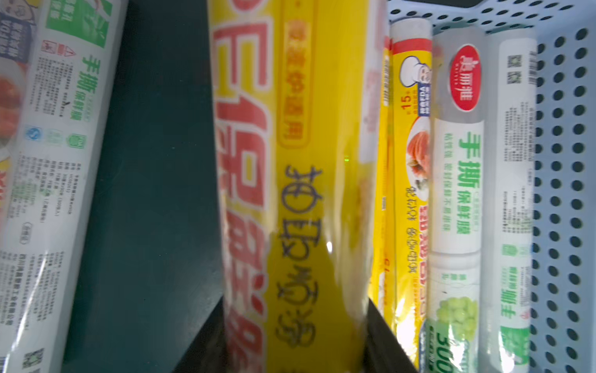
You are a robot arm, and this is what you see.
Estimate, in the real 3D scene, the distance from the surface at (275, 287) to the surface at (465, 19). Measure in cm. About 25.4 centimeters.
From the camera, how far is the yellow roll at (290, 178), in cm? About 5.7 centimeters.
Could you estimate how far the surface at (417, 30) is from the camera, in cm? About 20.3 centimeters.
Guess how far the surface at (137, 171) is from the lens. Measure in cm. About 22.2 centimeters.
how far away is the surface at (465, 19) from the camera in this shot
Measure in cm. About 20.7 centimeters.
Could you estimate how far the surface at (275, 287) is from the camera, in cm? About 6.2 centimeters.
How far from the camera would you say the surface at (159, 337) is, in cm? About 24.0 centimeters.
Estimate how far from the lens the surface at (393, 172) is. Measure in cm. About 21.7 centimeters.
